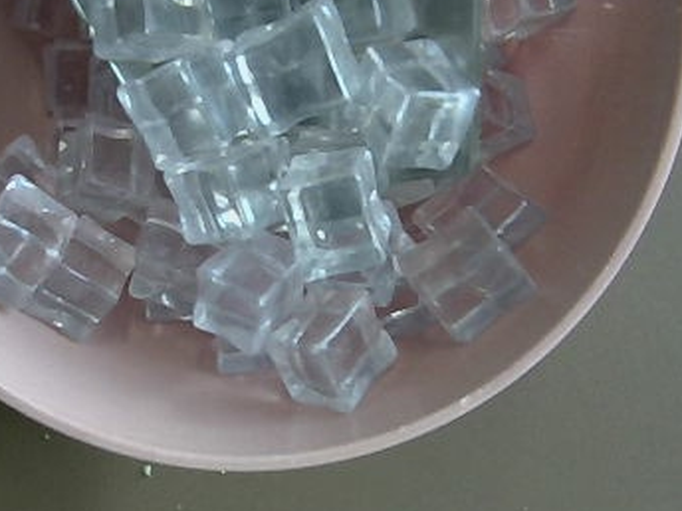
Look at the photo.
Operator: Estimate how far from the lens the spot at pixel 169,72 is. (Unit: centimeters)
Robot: ~20.7 cm
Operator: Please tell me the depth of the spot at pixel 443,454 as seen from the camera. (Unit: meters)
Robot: ~0.316 m
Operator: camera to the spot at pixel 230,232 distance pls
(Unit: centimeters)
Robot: ~22.0 cm
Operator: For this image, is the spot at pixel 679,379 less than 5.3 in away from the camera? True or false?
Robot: false
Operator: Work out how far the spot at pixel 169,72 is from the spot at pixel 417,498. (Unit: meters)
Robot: ~0.178 m
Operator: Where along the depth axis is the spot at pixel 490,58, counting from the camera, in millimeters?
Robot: ~264 mm
